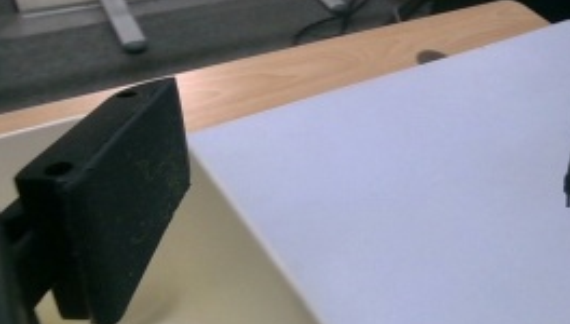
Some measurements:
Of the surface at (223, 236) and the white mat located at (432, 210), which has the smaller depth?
The surface at (223, 236) is nearer the lens.
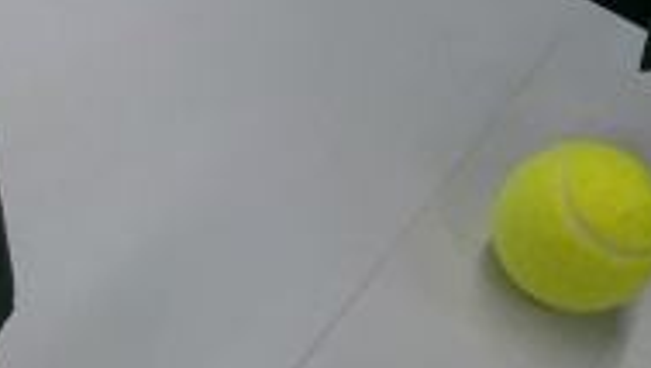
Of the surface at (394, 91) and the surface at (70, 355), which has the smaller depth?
The surface at (70, 355) is nearer the lens.
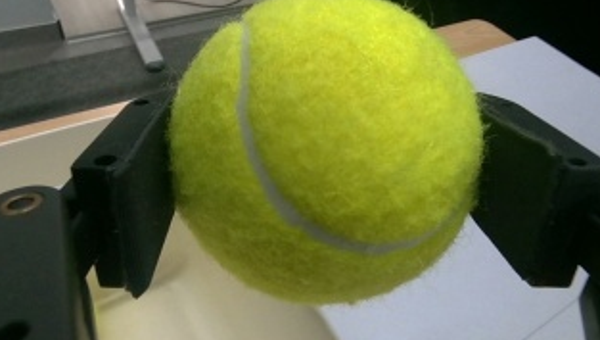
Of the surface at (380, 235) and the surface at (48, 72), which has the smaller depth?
The surface at (380, 235) is nearer the lens.
